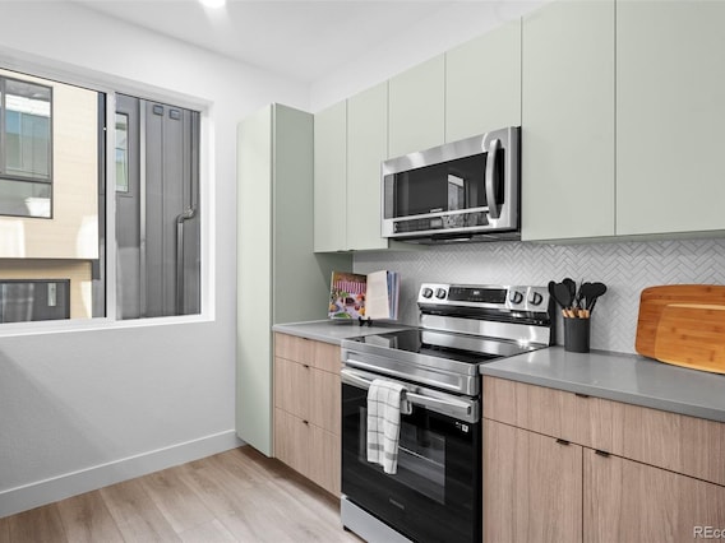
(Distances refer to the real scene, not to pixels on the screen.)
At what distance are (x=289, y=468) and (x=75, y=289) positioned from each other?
165cm

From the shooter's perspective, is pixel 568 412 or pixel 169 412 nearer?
pixel 568 412

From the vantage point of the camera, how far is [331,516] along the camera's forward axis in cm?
229

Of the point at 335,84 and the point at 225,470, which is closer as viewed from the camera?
the point at 225,470

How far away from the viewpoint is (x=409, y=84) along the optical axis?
2.28m

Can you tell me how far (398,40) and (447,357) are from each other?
6.78 ft

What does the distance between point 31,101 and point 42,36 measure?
354 millimetres

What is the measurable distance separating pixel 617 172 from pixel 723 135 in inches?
11.7

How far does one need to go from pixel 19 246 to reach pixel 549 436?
275cm

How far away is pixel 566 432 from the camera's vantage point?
1406 mm

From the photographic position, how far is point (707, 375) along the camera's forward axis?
145 centimetres

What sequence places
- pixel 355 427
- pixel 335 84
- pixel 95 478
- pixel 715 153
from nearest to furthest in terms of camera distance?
pixel 715 153 < pixel 355 427 < pixel 95 478 < pixel 335 84

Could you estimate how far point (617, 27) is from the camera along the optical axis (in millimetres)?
1530

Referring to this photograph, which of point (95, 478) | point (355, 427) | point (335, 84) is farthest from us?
point (335, 84)

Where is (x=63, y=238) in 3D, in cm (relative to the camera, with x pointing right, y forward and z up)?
(-171, 264, 19)

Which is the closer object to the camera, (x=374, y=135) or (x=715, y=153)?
(x=715, y=153)

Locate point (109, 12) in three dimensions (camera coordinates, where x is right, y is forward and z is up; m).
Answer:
(-1.42, 2.58, 1.46)

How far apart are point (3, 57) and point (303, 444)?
2574mm

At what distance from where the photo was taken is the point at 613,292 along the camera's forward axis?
1.89 meters

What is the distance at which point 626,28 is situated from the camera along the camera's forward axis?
1.51 m

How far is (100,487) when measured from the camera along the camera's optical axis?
8.53 feet

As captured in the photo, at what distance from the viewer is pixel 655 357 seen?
1663 mm

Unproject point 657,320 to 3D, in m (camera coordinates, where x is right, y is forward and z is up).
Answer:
(1.10, 1.70, -0.18)
